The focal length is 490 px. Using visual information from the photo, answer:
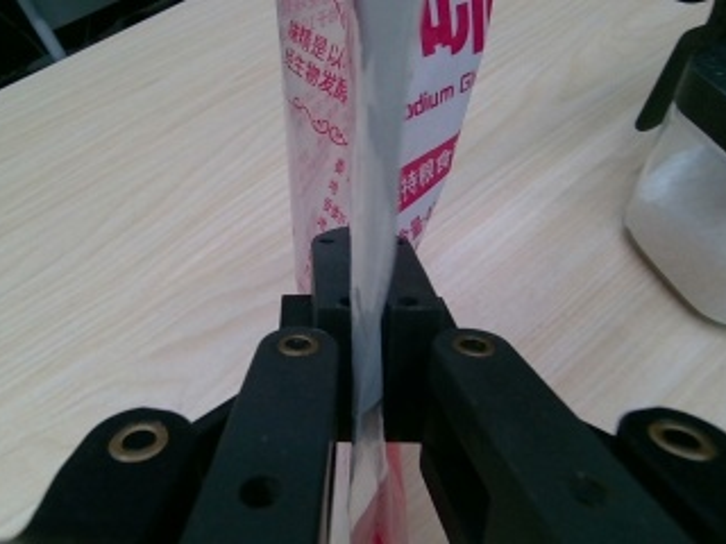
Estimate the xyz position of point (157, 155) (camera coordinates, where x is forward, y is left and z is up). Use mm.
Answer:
(311, 134, 76)

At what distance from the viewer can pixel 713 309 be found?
0.640 feet

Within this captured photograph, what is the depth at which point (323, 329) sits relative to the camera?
0.278ft

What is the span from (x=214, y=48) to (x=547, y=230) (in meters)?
0.303

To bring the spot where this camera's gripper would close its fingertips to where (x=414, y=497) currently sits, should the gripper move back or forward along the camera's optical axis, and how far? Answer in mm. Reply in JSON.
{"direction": "forward", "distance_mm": 62}

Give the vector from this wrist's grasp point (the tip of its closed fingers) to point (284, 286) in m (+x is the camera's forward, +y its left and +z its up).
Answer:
(0.123, 0.039, -0.005)

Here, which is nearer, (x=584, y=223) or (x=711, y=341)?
(x=711, y=341)

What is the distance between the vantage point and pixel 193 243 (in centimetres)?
25.9

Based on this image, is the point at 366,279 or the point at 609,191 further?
the point at 609,191

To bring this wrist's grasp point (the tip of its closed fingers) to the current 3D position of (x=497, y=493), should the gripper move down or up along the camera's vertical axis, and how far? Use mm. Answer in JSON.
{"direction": "down", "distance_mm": 23}

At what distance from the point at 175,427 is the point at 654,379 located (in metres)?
0.188

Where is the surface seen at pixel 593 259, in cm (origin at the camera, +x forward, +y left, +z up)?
(22.8, -10.2, 0.6)

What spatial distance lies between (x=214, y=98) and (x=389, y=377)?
12.44 inches

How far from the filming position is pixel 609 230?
0.777 ft

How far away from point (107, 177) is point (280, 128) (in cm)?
11.5

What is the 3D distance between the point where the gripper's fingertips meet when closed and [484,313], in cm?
11.7

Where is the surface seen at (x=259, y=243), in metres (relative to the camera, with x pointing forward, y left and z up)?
(0.254, 0.054, 0.015)

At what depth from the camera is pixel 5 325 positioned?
0.782ft

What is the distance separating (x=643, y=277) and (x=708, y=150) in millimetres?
58

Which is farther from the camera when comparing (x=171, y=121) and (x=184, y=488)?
(x=171, y=121)

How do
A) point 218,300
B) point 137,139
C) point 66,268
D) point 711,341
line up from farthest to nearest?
point 137,139 → point 66,268 → point 218,300 → point 711,341

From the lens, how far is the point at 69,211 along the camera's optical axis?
287mm

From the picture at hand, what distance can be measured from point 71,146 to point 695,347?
37.6cm

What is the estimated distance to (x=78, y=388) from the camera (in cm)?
21.2

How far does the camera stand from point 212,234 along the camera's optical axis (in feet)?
0.856

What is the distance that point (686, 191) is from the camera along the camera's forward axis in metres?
0.195

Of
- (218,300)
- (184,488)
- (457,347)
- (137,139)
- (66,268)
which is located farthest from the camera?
(137,139)
